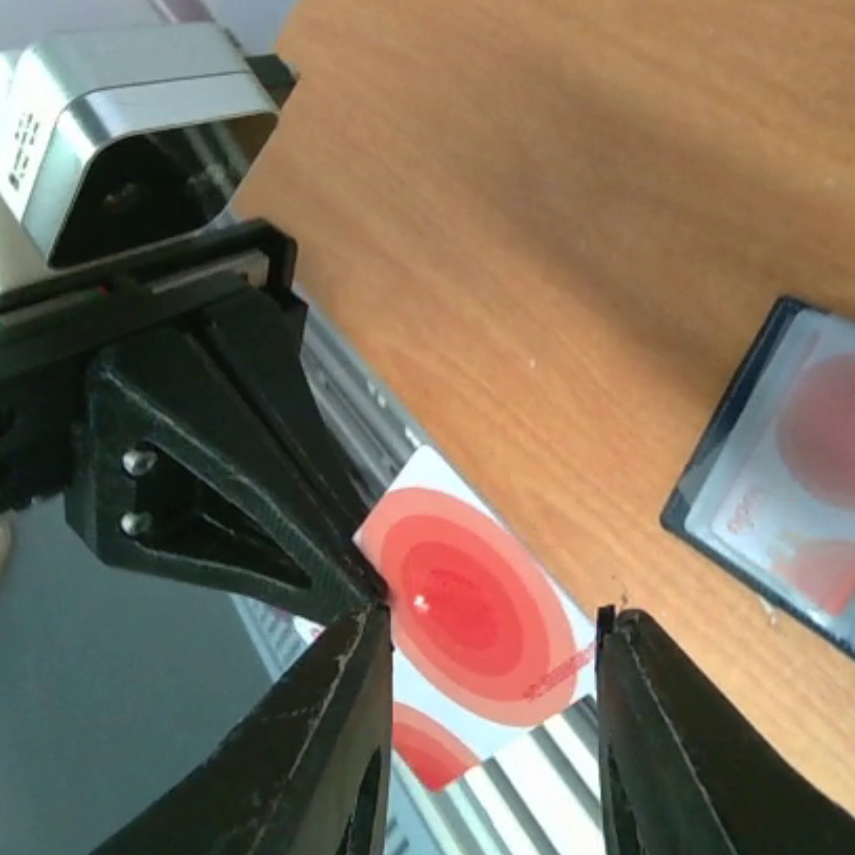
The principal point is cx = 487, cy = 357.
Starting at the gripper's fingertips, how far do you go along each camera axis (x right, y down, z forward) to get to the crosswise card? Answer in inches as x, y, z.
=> (0.0, 0.9, 2.5)
